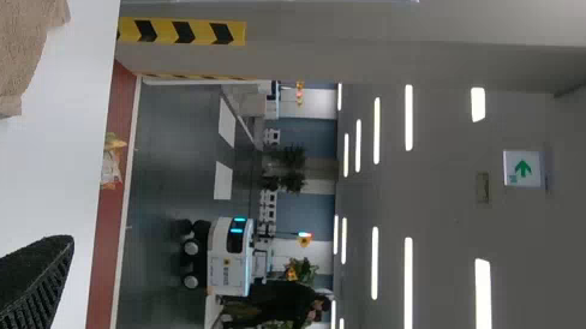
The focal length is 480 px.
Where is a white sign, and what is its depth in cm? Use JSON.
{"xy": [522, 166], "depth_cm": 299.7}
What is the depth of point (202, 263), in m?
4.86
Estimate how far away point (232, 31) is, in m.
2.31
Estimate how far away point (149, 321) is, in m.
3.73
